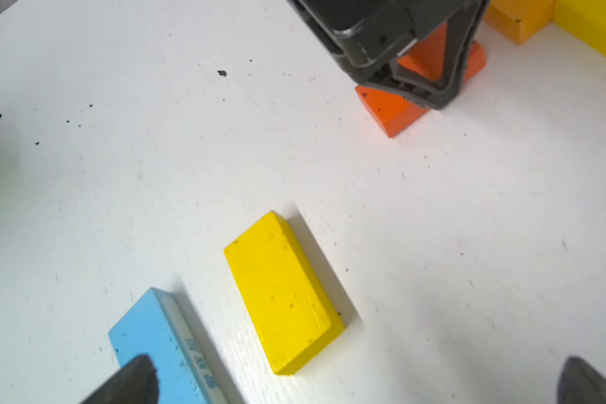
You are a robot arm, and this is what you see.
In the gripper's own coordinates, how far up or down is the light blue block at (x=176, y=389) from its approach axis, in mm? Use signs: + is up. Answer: -71
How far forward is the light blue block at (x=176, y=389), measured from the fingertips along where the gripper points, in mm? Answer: 45
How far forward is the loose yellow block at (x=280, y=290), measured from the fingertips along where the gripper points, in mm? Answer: 66
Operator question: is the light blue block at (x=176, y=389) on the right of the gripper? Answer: No.
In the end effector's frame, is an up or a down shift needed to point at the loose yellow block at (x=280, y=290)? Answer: down
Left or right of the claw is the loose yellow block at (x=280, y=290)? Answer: left
